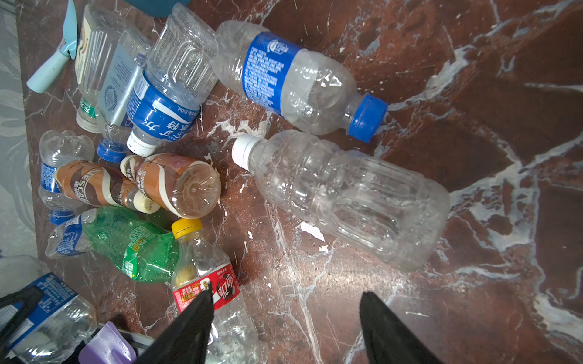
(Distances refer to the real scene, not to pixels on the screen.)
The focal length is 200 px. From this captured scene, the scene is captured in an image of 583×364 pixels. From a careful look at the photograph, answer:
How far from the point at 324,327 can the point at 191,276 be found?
13.9cm

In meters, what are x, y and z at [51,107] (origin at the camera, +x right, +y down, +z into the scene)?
(-0.504, -0.155, 0.443)

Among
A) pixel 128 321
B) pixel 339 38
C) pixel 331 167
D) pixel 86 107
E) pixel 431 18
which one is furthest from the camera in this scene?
pixel 128 321

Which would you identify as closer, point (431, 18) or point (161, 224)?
point (431, 18)

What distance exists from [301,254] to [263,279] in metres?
0.056

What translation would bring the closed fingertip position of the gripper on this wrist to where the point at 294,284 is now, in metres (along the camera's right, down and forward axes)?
(0.011, 0.048, 0.119)

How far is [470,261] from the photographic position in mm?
153

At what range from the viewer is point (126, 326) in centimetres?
34.8

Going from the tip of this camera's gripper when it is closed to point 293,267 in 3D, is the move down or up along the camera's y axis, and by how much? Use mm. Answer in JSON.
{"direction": "down", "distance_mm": 32}

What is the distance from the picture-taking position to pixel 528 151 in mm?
138

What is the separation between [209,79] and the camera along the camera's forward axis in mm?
222

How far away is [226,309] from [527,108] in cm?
32.5

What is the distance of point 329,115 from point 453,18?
4.51 inches

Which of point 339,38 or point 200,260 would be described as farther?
point 200,260

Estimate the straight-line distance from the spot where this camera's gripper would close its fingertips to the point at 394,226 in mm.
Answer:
75

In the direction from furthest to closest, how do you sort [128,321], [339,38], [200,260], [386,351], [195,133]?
[128,321]
[195,133]
[200,260]
[339,38]
[386,351]

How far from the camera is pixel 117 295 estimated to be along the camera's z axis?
35.7 centimetres

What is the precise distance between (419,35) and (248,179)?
0.640ft

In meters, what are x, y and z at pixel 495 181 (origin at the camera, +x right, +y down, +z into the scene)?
(0.150, -0.002, 0.146)

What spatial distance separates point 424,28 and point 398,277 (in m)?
0.189

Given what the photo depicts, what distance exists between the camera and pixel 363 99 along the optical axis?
14.7cm

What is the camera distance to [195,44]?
190 mm

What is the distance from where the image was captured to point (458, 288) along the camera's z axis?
0.513 ft

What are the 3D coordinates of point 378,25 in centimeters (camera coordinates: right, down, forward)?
(8.0, -12.5, 17.4)

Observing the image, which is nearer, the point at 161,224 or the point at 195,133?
the point at 195,133

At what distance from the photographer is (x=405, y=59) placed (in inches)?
6.54

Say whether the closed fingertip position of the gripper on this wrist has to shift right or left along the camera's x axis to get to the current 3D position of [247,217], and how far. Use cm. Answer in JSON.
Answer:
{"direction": "left", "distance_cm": 4.1}
